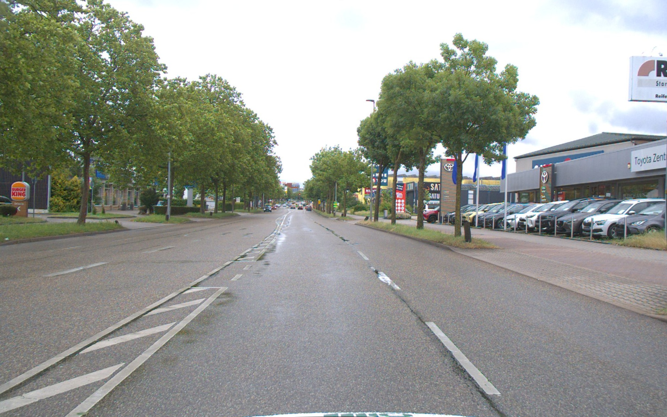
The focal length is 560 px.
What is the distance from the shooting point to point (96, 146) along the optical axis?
3178 cm

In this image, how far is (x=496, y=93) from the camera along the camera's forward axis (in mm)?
19630

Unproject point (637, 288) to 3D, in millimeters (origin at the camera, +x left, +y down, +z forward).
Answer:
(-5320, 1414, 10002)

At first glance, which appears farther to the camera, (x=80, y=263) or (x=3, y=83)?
(x=3, y=83)

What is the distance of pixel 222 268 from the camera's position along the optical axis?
13542 mm

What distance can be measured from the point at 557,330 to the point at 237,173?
59324 millimetres

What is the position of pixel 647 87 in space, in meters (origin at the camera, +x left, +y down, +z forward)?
(-10.65, -3.85, 19.35)

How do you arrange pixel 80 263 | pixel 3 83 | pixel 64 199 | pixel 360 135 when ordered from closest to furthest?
pixel 80 263
pixel 3 83
pixel 360 135
pixel 64 199

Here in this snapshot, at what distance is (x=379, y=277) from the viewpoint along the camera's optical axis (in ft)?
39.5

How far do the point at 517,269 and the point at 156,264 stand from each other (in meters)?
8.89

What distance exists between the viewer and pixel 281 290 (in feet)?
32.9

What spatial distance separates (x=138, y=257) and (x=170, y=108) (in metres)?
18.4

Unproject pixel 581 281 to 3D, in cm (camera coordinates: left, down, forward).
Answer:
(-474, 143, 1098)

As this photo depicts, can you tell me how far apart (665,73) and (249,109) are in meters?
61.8

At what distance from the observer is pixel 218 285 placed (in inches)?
412

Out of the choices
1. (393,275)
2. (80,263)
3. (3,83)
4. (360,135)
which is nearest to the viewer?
(393,275)

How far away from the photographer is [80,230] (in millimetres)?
28822

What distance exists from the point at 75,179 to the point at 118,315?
2024 inches

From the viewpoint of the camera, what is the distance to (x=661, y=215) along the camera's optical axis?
21337mm

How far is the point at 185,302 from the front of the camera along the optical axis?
866cm

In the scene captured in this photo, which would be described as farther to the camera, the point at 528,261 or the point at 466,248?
the point at 466,248

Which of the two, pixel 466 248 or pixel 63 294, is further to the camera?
pixel 466 248

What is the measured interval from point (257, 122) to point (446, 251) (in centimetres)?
6031
